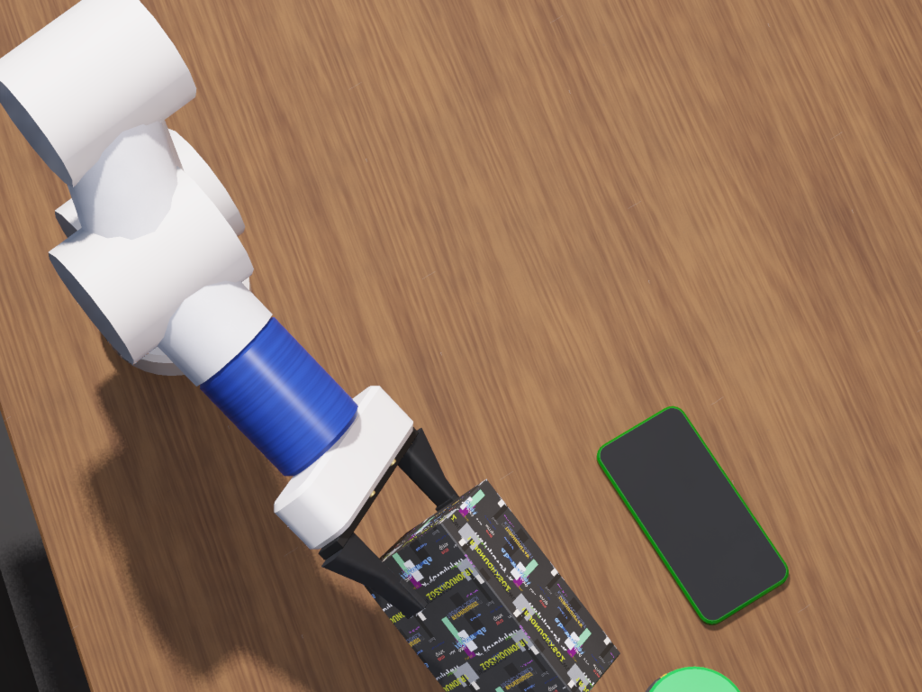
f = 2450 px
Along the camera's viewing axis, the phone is 1.6 meters out.
